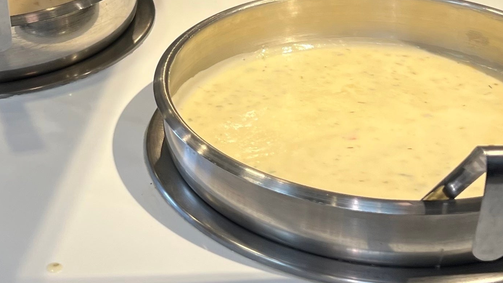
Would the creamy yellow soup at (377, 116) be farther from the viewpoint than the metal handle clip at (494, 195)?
yes
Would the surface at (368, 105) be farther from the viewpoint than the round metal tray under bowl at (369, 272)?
yes
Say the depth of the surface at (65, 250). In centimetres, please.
102.9
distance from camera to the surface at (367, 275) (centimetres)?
98.6
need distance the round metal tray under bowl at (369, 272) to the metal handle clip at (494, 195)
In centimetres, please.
11.7
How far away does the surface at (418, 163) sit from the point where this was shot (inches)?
42.5
